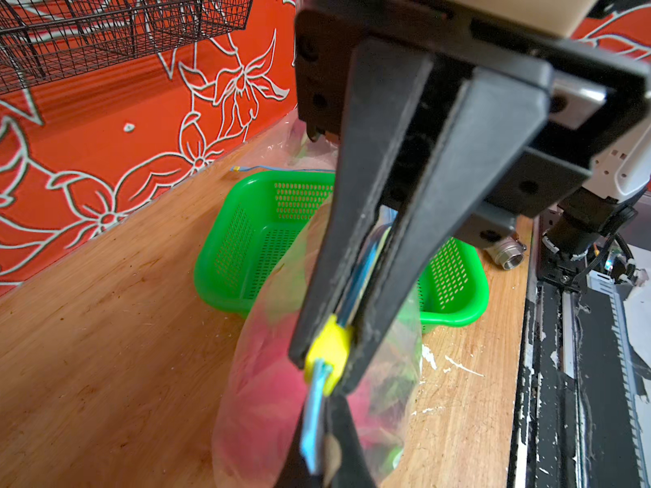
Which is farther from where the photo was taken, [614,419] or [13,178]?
[13,178]

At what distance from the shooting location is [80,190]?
0.487m

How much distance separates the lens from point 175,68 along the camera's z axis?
55.3 cm

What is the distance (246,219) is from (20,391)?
1.152 feet

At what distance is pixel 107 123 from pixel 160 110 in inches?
4.18

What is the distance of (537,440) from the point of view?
0.328 m

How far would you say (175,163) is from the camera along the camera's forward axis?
24.72 inches

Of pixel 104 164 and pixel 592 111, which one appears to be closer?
pixel 592 111

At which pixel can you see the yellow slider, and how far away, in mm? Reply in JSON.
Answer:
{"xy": [328, 350], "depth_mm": 64}

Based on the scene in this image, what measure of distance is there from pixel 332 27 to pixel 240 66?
0.747 metres

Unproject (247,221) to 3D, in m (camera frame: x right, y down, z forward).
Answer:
(-0.138, -0.038, 0.485)

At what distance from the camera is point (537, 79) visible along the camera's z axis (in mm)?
68

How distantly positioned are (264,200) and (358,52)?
1.484 feet

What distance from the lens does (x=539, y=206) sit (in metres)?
0.099

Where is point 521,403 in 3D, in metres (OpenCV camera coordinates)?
(0.246, 0.188, 0.353)

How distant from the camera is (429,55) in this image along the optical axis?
0.070 meters

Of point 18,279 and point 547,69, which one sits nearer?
point 547,69

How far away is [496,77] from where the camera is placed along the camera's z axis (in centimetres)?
6.7
